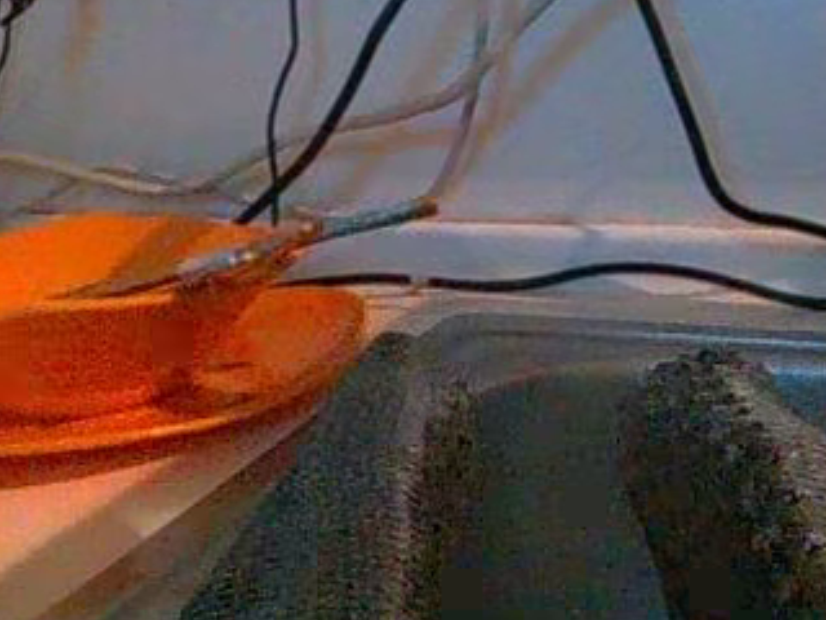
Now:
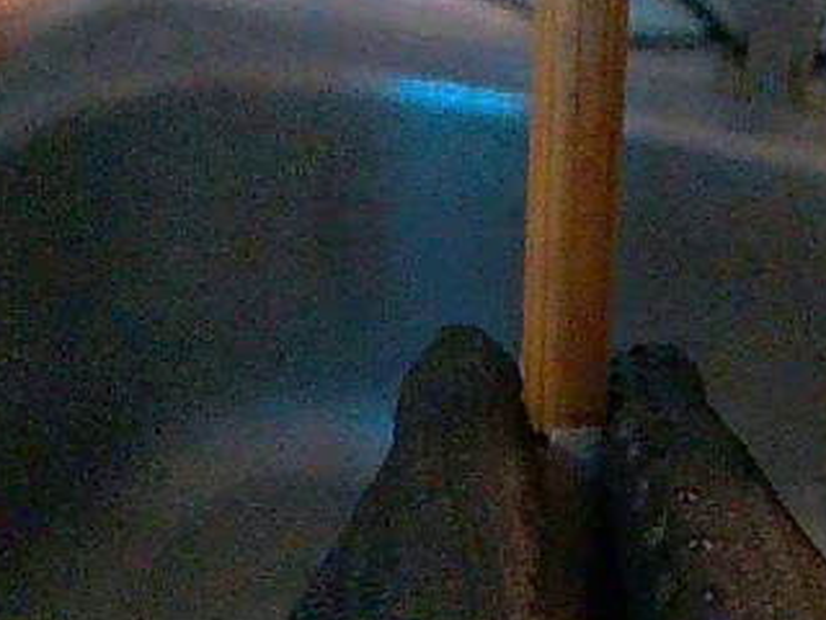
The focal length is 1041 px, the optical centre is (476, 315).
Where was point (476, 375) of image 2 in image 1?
on the gripper
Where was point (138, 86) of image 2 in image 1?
[468, 390]
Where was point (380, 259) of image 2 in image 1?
hidden
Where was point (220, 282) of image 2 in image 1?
[539, 545]
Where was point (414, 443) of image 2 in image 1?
on the gripper
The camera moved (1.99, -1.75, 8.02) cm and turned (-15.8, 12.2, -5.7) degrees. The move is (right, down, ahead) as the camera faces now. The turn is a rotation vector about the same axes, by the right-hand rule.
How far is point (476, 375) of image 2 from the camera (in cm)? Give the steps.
Same point in image 1: it moves with the camera, so can't triangulate
Depth by eye ~ 9.2 cm
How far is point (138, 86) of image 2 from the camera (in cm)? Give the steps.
Same point in image 1: (468, 390)
Lens distortion: small
With the camera's turn undone = (468, 390) rotated by (15.8, -12.2, 5.7) degrees = (246, 85)
Parallax in x = 246 - 138 = 108 px
Pixels from centre = 246 - 476 = -230 px
Depth = (focal length * move right - pixels from centre * move ahead) / parallax = (1041 * 1.99 - (-230) * 8.02) / 108 = (2071.59 - (-1844.6)) / 108 = 3916.19 / 108 = 36.3 cm
